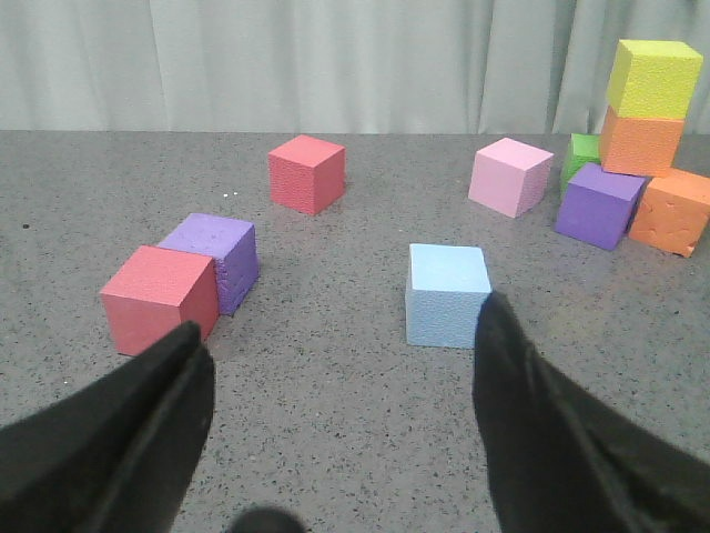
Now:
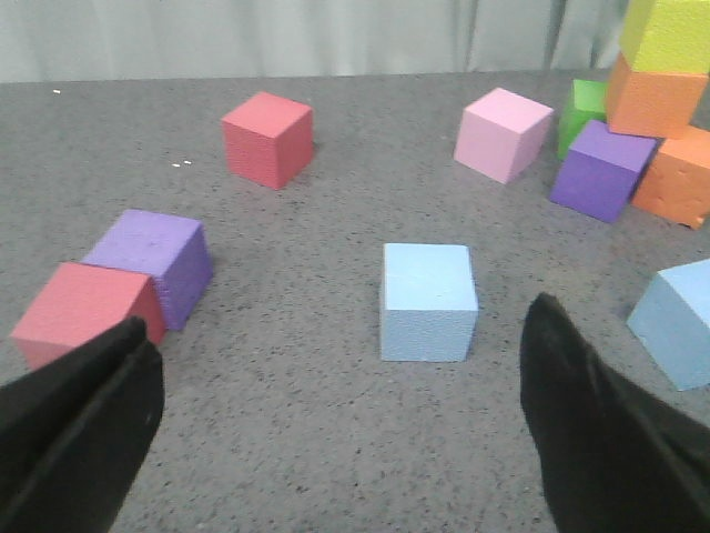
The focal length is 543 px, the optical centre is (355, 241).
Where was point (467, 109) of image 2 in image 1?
[478, 153]
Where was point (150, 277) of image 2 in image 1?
[213, 258]
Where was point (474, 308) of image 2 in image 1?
[490, 290]
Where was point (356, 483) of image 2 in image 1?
[387, 434]
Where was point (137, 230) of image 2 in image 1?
[201, 227]
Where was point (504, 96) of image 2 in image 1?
[510, 143]
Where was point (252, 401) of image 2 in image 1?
[294, 370]
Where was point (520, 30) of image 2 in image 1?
[524, 100]
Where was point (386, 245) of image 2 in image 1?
[411, 246]
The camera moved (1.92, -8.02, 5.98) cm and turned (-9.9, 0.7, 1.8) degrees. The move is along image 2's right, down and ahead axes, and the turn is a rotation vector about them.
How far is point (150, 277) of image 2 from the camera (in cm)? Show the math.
Match in image 1: (213, 258)
Lens distortion: small
With the camera's turn undone = (213, 258) rotated by (9.9, -0.7, -1.8) degrees = (204, 168)
Shift in y = 168 - 277 = -109 px
Pixels from centre = 168 - 241 = -73 px
Depth = (focal length * move down - pixels from centre * move ahead) / shift = (543 * (-8.02) - (-73) * 5.98) / (-109) = (-4354.86 - (-436.54)) / (-109) = -3918.32 / (-109) = 35.9 cm
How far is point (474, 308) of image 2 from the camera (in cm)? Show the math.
Match in image 1: (490, 290)
Lens distortion: small
With the camera's turn undone = (490, 290) rotated by (9.9, -0.7, -1.8) degrees = (483, 192)
Shift in y = 192 - 308 = -116 px
Pixels from centre = 192 - 241 = -49 px
Depth = (focal length * move down - pixels from centre * move ahead) / shift = (543 * (-8.02) - (-49) * 5.98) / (-116) = (-4354.86 - (-293.02)) / (-116) = -4061.84 / (-116) = 35.0 cm
